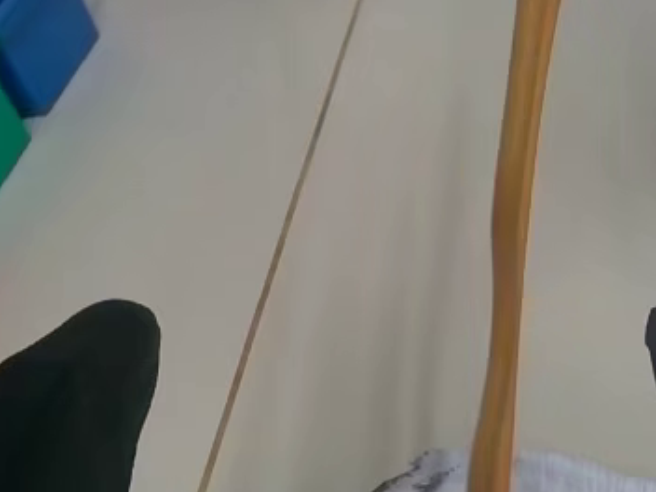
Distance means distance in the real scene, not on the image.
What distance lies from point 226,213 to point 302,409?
138mm

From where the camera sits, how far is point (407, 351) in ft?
1.031

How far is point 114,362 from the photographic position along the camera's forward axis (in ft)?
0.285

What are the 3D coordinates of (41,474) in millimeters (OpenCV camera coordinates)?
(-26, 21, 66)

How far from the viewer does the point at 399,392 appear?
0.301 m

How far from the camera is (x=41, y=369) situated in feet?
0.251

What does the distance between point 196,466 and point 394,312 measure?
108mm

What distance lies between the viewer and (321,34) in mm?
503

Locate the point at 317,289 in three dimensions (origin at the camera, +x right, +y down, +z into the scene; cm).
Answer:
(-0.5, 2.1, 35.1)

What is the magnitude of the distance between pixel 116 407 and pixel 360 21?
1.482ft

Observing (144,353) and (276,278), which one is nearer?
(144,353)

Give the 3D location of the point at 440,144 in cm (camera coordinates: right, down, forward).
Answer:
(6.1, -5.4, 39.8)

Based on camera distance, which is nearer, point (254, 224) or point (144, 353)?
point (144, 353)

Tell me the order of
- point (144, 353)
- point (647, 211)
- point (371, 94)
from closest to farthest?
point (144, 353), point (647, 211), point (371, 94)

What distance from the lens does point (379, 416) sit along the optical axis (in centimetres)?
29.6

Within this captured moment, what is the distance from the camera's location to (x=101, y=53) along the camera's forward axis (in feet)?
1.861

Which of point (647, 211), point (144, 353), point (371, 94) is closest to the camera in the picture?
point (144, 353)

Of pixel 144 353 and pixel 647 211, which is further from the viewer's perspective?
pixel 647 211

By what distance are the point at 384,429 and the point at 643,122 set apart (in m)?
0.209

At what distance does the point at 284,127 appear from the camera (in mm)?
444

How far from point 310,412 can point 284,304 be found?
0.204ft

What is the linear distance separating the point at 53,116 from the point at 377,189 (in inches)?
10.43

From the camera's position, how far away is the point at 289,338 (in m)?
0.335
